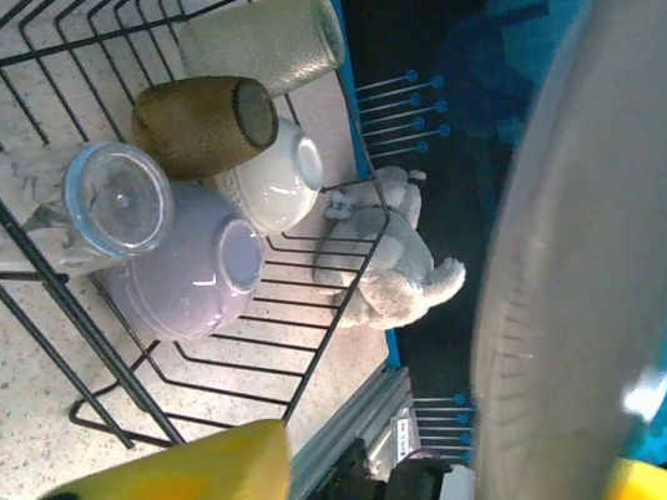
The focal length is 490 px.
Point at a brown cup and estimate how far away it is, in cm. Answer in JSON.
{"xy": [201, 126], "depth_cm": 32.1}
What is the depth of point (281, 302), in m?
0.52
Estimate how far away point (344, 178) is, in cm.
70.2
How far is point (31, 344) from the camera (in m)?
0.28
